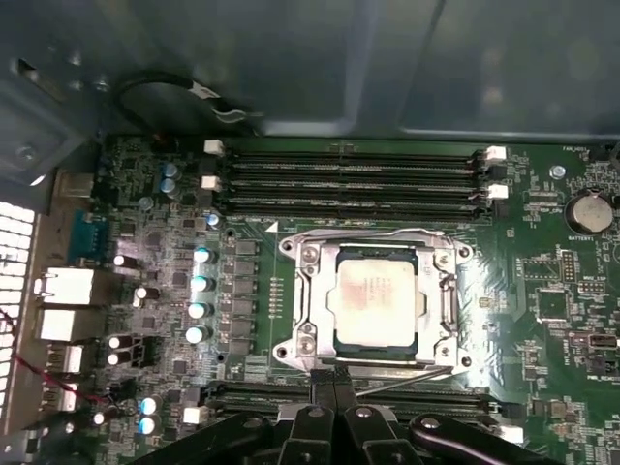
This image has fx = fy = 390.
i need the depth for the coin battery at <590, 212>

It's 0.199 m away.

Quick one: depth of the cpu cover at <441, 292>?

Close to 0.195 m.

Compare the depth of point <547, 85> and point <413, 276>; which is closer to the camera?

Point <547, 85> is the nearer one.

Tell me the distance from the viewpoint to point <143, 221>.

It's about 0.215 m away.

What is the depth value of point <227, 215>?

Around 0.212 m.

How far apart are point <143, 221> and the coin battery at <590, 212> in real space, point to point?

Best guess: 0.240 m.

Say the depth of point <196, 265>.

About 0.208 m from the camera.

